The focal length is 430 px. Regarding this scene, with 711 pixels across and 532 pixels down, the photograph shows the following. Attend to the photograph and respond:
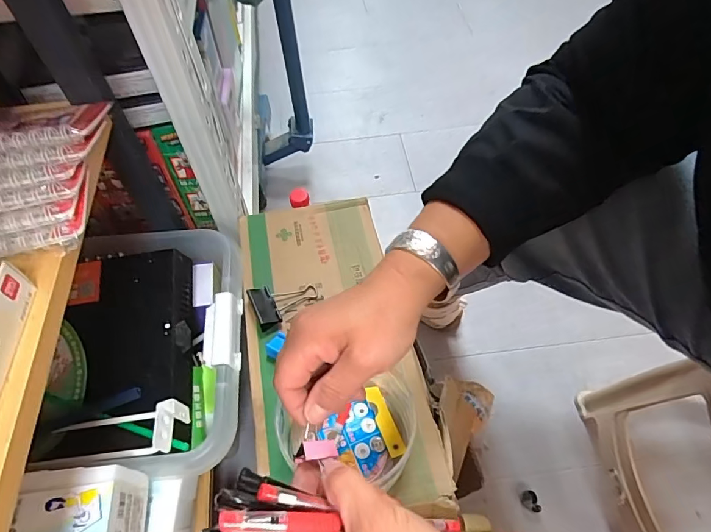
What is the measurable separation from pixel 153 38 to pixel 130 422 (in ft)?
1.246

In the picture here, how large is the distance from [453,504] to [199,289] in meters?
0.395

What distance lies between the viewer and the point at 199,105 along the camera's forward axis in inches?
18.76

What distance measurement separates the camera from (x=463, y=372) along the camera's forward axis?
781 mm

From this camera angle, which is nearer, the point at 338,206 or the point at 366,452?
the point at 366,452

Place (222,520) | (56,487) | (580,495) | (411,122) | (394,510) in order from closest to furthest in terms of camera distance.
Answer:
(222,520), (394,510), (56,487), (580,495), (411,122)

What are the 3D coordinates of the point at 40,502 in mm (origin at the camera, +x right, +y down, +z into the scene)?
(-262, 197, 343)

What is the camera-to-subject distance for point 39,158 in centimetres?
33.6

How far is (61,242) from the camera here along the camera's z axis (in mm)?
312

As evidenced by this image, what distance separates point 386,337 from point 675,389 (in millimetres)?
471

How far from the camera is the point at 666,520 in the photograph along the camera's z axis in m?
0.614

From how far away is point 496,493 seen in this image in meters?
0.667

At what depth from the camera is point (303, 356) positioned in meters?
0.268

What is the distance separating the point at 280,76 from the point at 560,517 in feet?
3.911

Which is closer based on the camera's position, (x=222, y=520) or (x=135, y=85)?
(x=222, y=520)

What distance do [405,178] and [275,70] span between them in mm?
504

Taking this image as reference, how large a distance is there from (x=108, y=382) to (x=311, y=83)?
3.426ft

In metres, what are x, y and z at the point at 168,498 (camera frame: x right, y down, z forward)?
(-0.193, 0.241, 0.431)

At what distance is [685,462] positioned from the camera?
0.674 m

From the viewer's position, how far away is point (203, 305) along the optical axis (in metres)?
0.565

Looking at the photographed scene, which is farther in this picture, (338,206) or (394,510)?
(338,206)

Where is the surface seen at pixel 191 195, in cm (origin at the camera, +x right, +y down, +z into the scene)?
(-25.6, -11.0, 66.6)

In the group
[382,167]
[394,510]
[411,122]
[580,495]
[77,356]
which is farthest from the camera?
[411,122]
